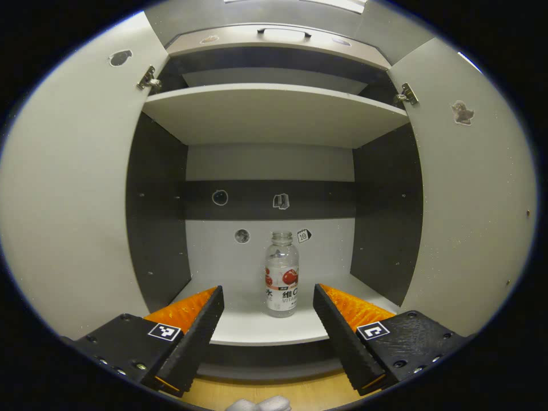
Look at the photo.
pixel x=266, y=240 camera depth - 47.6 cm
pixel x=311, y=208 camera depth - 48.7 cm
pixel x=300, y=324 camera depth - 27.5 cm
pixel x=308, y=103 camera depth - 24.8 cm
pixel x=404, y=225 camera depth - 29.3 cm
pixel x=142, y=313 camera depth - 17.7 cm
